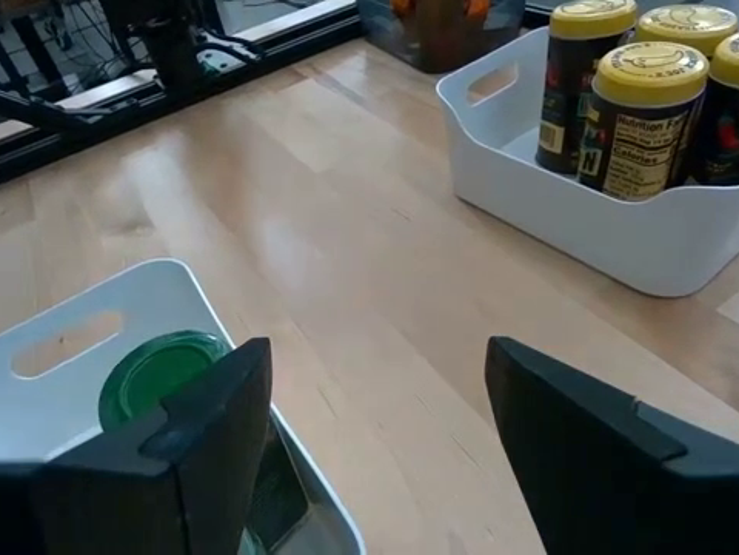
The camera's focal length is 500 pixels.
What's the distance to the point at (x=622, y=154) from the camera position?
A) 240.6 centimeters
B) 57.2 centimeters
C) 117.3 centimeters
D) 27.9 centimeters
D
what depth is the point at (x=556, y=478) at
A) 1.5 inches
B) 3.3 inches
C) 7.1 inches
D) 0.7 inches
B
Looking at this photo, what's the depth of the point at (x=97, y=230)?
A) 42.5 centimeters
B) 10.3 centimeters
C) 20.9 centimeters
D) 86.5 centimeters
A
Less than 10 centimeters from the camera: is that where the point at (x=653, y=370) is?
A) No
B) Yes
A
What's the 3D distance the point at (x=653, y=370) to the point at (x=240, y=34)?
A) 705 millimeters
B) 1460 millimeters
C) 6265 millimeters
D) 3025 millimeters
A
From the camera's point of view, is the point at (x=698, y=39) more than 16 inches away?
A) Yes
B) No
B
